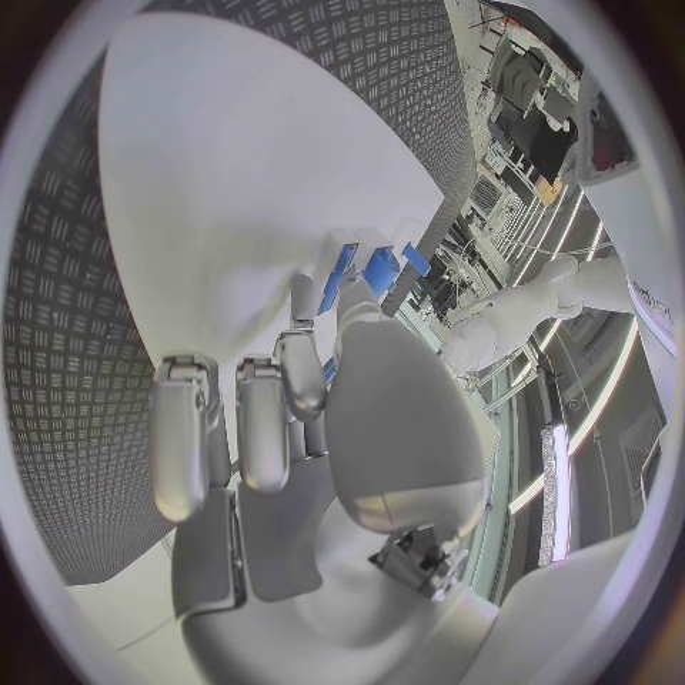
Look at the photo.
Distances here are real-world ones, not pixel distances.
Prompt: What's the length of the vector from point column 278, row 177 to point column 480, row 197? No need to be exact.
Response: Roughly 268 centimetres.

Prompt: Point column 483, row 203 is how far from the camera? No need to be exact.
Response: Roughly 166 centimetres.

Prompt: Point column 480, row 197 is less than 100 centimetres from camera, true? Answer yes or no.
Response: No.

